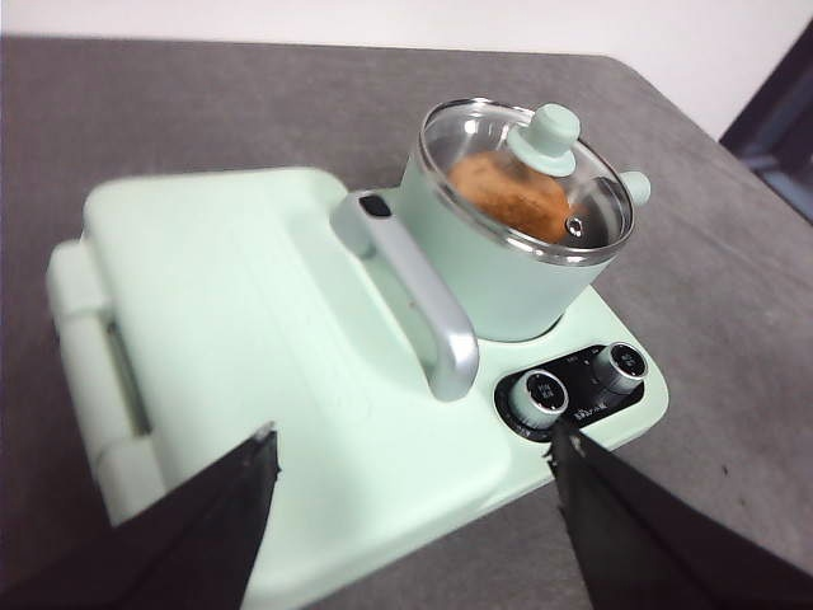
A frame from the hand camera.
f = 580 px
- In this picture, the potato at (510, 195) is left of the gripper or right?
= right
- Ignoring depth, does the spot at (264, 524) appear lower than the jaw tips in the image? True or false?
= true
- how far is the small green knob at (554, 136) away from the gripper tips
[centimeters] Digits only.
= 28.2
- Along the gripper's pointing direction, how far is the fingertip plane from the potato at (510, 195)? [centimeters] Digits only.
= 27.2
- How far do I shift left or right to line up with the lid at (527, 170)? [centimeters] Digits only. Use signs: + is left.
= -7.1
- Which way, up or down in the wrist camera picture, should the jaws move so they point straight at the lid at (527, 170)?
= up
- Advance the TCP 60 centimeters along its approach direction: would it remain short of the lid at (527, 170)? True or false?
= false
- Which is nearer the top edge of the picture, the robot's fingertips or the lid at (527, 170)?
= the lid at (527, 170)
